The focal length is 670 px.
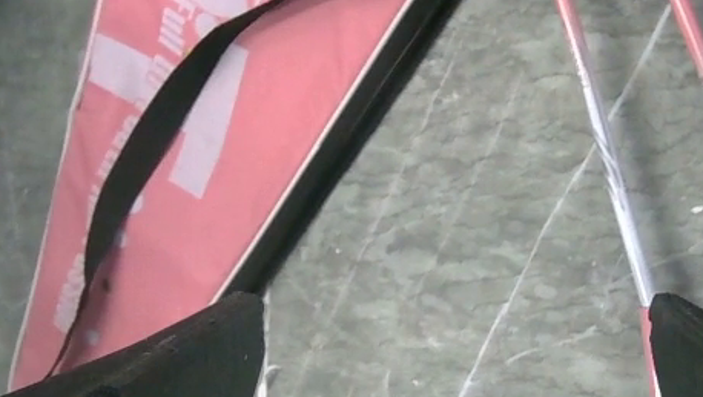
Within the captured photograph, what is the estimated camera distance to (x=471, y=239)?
0.983ft

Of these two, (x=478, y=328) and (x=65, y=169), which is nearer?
(x=478, y=328)

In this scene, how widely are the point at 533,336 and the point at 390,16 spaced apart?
6.16 inches

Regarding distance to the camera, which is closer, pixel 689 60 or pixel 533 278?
pixel 689 60

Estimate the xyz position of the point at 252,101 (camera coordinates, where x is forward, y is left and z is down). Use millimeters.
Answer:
(350, 48, -48)

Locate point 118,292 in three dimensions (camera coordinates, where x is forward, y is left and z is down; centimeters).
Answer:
(41.4, 13.2, 5.5)

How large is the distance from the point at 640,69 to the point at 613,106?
0.059ft

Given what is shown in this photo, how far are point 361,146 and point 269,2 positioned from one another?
8.0 cm

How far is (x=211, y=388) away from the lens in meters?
0.126

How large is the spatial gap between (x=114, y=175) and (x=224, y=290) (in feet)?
0.294

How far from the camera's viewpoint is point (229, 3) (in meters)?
0.349

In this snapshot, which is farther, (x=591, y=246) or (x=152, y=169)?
(x=152, y=169)

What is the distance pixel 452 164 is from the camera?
0.302 m

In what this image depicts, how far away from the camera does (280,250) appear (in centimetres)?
36.0

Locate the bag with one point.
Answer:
[237,48]

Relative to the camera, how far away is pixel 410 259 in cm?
31.9

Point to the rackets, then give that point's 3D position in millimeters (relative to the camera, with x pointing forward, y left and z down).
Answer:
[605,140], at (238, -95, -22)

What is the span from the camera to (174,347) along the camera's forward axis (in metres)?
0.113

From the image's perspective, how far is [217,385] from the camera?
12.8 cm
